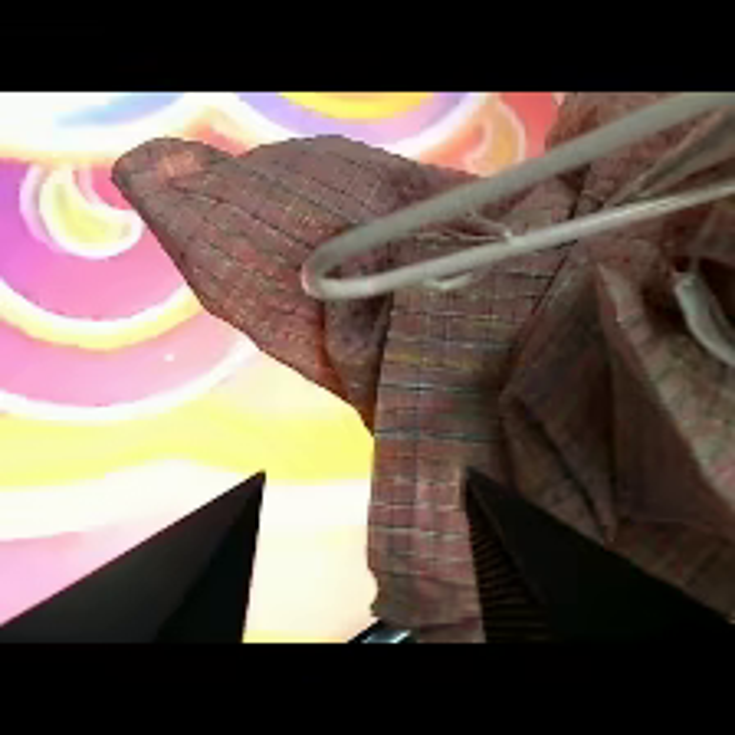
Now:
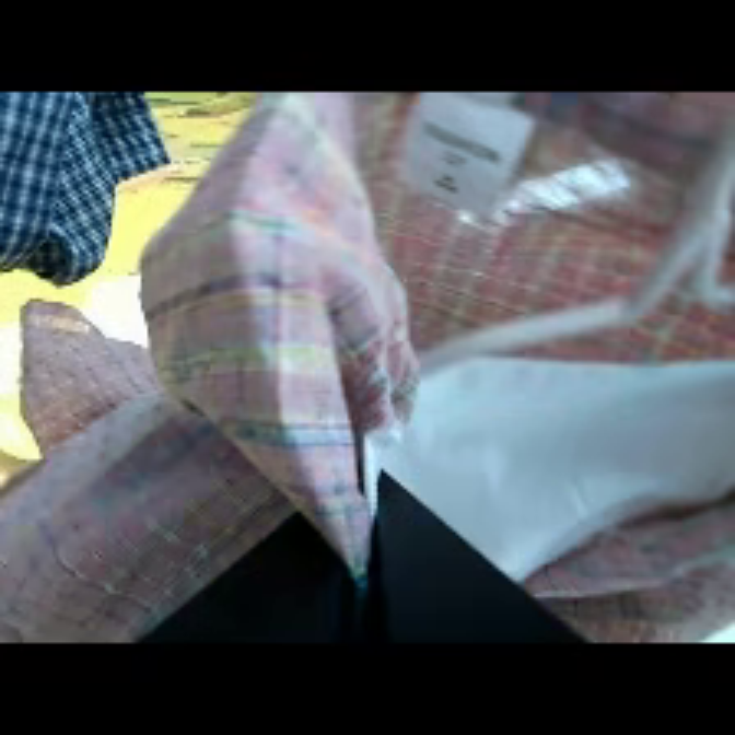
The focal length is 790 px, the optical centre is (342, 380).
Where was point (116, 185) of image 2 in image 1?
out of view
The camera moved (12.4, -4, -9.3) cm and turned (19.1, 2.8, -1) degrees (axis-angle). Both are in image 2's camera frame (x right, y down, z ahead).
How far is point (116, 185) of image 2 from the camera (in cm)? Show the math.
Same point in image 1: out of view, so can't triangulate
Depth ≈ 55.7 cm
